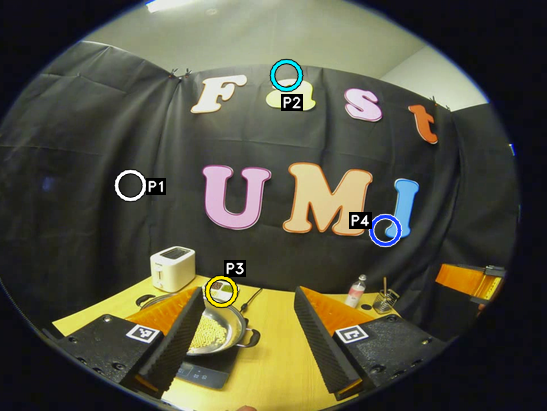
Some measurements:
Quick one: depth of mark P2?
I'd estimate 70.5 cm.
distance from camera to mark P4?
The depth is 70.9 cm.
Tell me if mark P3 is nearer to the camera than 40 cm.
no
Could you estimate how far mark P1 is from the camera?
The depth is 66.5 cm.
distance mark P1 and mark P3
~70.5 cm
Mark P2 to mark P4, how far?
I get 96.4 cm.
